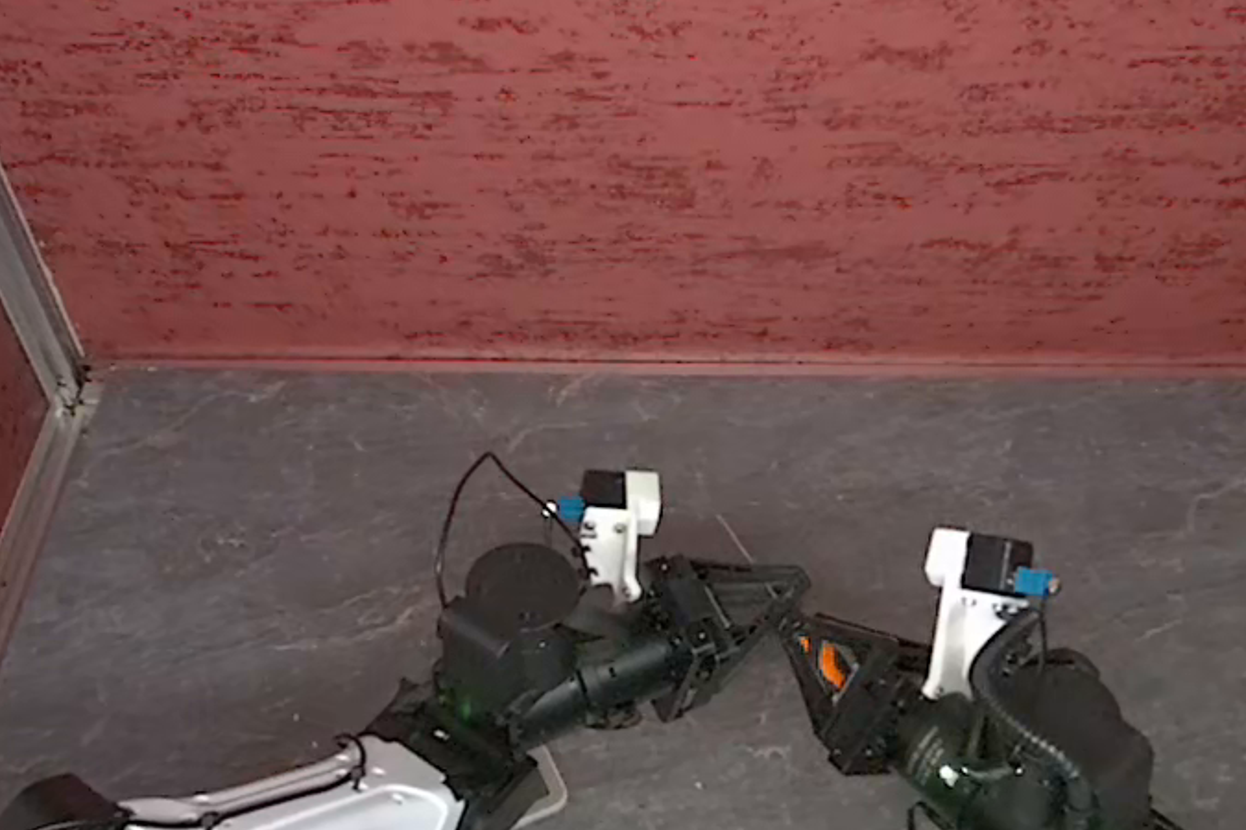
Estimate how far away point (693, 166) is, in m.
1.092
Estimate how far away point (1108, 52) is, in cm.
101.9
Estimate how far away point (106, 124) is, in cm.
107.1
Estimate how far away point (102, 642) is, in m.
1.053
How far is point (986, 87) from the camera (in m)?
1.040
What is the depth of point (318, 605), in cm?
107.8
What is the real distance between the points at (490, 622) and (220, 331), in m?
0.701
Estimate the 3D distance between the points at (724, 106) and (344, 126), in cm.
30.3
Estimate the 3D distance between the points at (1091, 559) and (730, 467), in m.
0.313
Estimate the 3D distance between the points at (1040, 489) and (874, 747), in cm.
52.0
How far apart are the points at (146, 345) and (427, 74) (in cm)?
42.4
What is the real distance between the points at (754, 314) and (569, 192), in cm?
21.4
